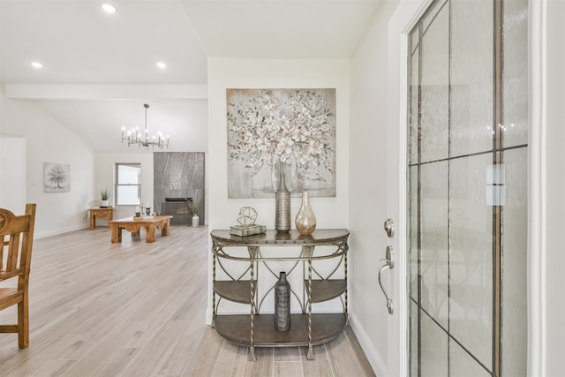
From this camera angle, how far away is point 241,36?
2107 mm

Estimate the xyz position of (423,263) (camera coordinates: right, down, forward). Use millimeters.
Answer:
(498, 265, 1013)

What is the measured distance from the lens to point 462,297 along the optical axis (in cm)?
83

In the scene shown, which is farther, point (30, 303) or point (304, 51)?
point (30, 303)

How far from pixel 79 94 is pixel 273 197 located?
4.62 metres

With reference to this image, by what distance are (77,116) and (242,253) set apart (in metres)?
6.65

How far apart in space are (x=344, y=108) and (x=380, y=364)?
1.91 metres

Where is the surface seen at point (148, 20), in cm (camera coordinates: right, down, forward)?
(-144, -180, 308)

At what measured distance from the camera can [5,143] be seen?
19.2ft

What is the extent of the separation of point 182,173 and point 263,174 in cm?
690

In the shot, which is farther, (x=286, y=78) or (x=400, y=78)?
(x=286, y=78)

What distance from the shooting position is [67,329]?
7.59ft

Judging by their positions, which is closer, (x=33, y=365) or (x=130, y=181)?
(x=33, y=365)

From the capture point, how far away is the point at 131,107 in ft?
21.5

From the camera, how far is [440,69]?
3.07 ft

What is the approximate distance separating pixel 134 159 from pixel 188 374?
827 cm

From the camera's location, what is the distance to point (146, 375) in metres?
1.76

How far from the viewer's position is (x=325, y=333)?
2059 mm

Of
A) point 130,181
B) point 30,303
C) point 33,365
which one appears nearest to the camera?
point 33,365

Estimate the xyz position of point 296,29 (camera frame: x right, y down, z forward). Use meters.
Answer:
(0.10, -1.12, 2.02)

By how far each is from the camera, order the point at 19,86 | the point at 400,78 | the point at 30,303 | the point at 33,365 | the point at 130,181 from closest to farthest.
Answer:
the point at 400,78 < the point at 33,365 < the point at 30,303 < the point at 19,86 < the point at 130,181

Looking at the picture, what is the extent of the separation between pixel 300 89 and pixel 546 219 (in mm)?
2218

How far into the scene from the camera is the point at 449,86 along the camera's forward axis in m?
0.89
